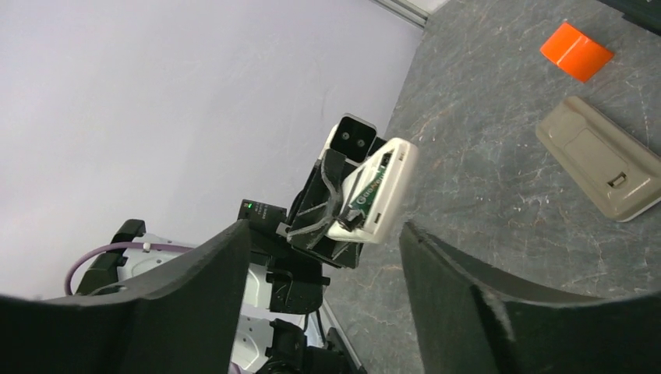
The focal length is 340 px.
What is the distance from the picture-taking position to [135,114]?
2.405ft

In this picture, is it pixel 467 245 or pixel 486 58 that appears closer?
pixel 467 245

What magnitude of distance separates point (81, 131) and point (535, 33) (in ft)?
2.763

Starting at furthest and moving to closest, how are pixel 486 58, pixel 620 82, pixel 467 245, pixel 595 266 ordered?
pixel 486 58
pixel 467 245
pixel 620 82
pixel 595 266

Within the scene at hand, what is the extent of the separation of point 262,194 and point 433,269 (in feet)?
2.418

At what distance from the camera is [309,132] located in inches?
32.50

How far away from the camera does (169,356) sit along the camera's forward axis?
0.072 m

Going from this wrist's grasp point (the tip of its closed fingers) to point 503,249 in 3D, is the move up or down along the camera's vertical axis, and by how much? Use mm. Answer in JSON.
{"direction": "down", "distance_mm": 47}

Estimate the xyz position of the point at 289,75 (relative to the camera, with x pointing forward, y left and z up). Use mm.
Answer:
(802, 93, 269)

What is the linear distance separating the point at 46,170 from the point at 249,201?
0.597m

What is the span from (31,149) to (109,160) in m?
0.145

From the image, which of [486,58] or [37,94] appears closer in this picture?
[486,58]

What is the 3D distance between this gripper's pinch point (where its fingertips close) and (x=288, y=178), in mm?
682

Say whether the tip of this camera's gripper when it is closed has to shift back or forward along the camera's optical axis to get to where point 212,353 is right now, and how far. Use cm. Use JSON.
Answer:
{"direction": "back", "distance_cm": 5.2}

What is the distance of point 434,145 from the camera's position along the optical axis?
553mm

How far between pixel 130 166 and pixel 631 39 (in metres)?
0.839

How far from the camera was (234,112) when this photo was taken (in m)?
0.781

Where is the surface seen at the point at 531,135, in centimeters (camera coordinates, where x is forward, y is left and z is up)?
(36.6, -22.1, 5.8)

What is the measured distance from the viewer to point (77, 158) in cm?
71.5

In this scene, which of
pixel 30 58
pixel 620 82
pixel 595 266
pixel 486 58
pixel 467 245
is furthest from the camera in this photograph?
pixel 30 58

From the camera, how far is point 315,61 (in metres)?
0.813

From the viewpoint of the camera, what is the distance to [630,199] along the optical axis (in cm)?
23.4

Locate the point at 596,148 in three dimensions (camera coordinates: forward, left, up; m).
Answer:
(0.266, -0.214, 0.032)

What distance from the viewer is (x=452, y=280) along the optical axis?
86 mm

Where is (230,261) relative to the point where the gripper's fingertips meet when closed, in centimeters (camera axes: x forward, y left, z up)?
(-3.5, 3.2, -0.8)

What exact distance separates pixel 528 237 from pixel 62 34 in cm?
90.3
